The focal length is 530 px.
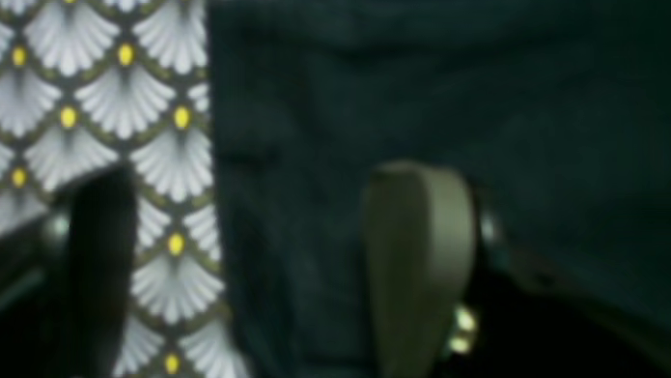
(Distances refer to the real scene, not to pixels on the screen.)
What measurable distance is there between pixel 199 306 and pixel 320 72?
80 mm

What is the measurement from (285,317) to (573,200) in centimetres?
8.4

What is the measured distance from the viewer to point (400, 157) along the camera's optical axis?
0.153 meters

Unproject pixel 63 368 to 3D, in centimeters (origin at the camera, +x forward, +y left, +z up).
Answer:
(8.0, 4.5, -3.0)

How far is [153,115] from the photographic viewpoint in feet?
0.535

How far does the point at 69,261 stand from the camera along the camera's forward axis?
0.254 ft

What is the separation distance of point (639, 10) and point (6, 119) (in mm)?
189

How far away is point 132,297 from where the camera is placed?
0.162 meters

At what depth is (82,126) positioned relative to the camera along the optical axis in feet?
0.539

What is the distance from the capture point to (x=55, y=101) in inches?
6.48

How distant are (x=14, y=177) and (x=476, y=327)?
0.155 meters

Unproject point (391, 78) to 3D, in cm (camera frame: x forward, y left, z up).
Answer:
(15.2, -1.5, 3.0)

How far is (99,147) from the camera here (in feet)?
0.538

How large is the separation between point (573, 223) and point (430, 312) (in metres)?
0.080

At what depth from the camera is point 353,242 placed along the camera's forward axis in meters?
0.151

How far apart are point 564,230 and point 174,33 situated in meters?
0.126

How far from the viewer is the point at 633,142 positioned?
0.490 ft

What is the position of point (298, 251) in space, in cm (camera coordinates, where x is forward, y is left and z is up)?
(15.2, 1.1, -1.8)
